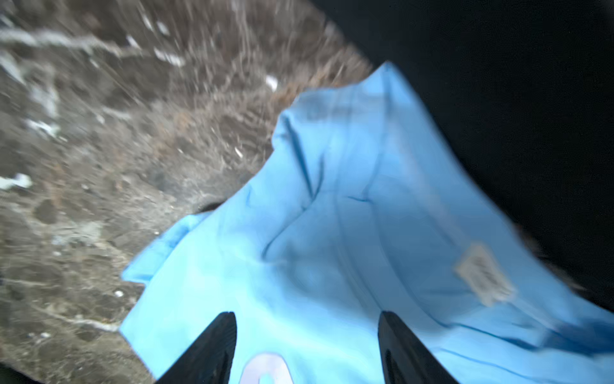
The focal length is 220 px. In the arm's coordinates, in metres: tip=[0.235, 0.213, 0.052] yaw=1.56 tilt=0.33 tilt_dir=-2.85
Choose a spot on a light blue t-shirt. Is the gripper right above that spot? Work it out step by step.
Light blue t-shirt: pixel (349, 216)
Spot straight below the gripper: (310, 279)
Gap right in the picture ≈ 0.022 m
Gap up in the picture ≈ 0.035 m
Picture right, in the arm's axes = (cos(yaw), sin(yaw)) = (cos(1.56), sin(1.56)) = (0.011, 1.000)
Picture up, in the arm's axes = (-sin(yaw), cos(yaw)) = (-1.000, 0.011)
Move = gap right × picture right + gap up × picture up = 0.022 × (0.011, 1.000) + 0.035 × (-1.000, 0.011) = (-0.035, 0.022) m
Goal = tip + move = (0.235, 0.213) + (-0.035, 0.022) = (0.200, 0.235) m
Distance to move = √((-0.035)² + 0.022²) = 0.041 m
Lined up (within 0.02 m)? 0.041 ≥ 0.02, so no
